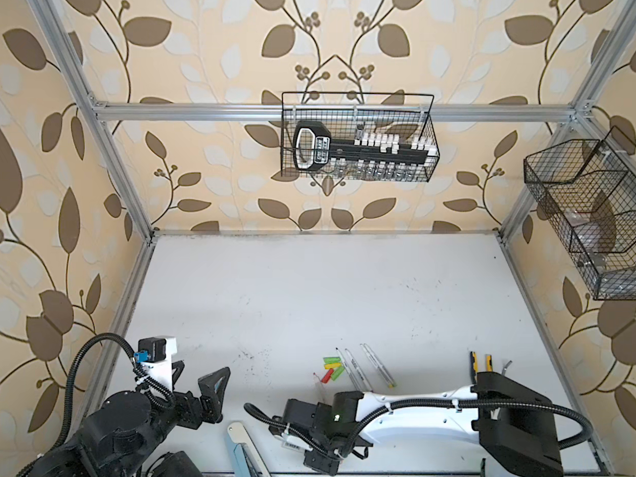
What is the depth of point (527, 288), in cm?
115.1
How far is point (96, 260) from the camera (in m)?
1.004
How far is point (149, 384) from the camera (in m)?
0.518
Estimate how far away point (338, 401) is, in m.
0.613
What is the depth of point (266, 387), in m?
0.894
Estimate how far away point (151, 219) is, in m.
1.269
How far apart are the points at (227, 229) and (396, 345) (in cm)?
67.8
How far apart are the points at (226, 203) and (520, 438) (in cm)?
99.9
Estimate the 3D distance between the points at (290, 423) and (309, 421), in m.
0.031
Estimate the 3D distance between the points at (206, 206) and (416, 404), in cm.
92.2
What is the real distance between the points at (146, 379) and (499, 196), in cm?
111.0
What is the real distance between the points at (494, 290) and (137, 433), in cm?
100.0
